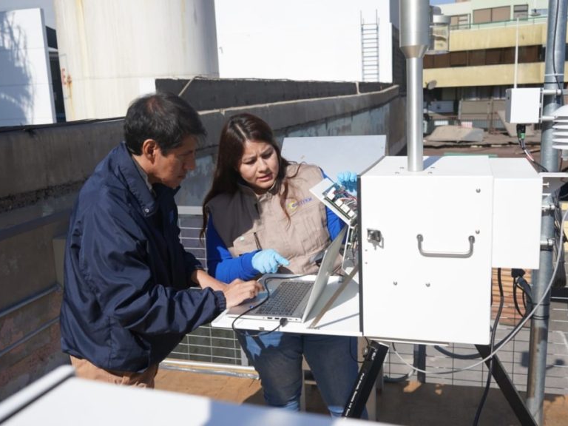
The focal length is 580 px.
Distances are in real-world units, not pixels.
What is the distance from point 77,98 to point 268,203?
5.67 meters

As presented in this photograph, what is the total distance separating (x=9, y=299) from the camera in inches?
126

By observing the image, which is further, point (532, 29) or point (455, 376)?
point (532, 29)

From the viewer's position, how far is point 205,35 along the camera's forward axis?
7.49m

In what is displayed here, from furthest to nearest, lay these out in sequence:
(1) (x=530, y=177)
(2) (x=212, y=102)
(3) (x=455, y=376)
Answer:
(3) (x=455, y=376), (2) (x=212, y=102), (1) (x=530, y=177)

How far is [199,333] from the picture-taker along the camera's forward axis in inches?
162

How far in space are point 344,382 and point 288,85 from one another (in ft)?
27.1

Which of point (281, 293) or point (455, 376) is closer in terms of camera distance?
point (281, 293)

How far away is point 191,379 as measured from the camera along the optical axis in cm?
386

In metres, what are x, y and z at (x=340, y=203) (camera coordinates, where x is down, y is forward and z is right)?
(-0.03, 2.14, 0.21)

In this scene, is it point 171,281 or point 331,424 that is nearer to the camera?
point 331,424

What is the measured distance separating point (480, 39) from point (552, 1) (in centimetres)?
2937

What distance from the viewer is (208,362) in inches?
159

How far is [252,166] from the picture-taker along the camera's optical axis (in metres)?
2.49

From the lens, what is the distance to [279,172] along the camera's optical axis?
2.57m

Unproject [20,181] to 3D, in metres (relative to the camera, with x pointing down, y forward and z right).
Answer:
(-0.19, 3.48, -1.57)

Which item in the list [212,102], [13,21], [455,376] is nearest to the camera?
[212,102]

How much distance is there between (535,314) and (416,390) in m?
0.90

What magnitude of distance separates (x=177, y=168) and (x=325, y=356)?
100 centimetres

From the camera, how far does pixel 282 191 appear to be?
8.25 feet

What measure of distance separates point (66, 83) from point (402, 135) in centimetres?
1877

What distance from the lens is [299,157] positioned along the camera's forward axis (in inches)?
163

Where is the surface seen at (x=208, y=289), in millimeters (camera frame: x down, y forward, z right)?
(263, 2008, -261)
